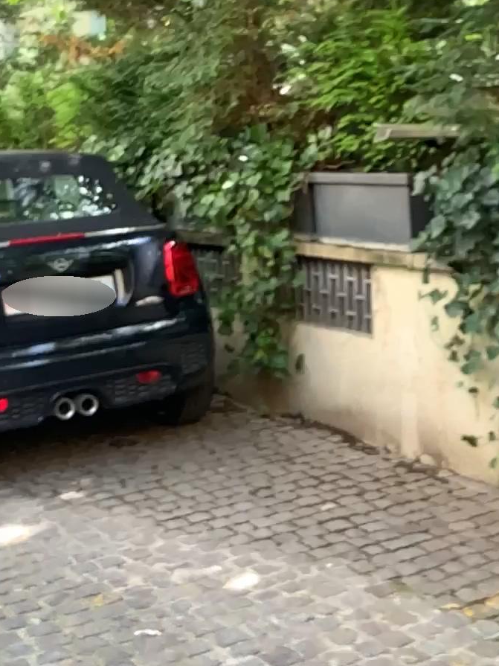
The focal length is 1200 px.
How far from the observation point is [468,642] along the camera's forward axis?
134 inches

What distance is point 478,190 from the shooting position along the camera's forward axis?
175 inches

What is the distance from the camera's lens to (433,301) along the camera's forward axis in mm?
4679

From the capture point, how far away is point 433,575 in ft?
12.7

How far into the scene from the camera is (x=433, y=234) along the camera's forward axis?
182 inches

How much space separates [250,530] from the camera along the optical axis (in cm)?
443
